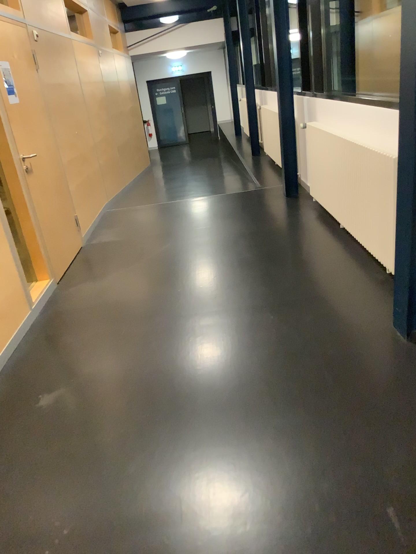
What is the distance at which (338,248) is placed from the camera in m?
3.70

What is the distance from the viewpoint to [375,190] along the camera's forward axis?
9.57 ft

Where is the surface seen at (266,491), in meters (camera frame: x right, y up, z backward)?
(0.22, -0.80, -1.66)

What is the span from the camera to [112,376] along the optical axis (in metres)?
2.48

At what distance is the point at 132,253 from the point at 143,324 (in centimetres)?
146

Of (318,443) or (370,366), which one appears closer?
(318,443)

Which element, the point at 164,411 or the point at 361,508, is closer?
the point at 361,508

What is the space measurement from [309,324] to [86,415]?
132 centimetres

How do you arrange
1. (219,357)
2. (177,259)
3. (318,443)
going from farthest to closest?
(177,259) → (219,357) → (318,443)

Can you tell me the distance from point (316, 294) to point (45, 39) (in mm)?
3578

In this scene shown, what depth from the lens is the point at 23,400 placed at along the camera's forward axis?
7.80ft

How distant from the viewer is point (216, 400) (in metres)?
2.18

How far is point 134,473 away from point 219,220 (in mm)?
3306

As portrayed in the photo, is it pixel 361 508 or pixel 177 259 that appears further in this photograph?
pixel 177 259

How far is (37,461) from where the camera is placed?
1963 millimetres

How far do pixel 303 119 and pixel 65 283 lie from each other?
3.04m

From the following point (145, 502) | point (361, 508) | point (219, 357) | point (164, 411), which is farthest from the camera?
point (219, 357)

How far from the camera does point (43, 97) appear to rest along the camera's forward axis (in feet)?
13.6

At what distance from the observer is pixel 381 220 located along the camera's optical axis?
2846mm

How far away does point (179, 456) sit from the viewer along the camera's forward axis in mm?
1880

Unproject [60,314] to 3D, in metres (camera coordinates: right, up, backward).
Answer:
(-1.05, -0.31, -3.28)

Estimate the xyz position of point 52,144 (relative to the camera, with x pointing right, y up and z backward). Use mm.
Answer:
(-1417, 1153, -4203)

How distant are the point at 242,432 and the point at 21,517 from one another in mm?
905
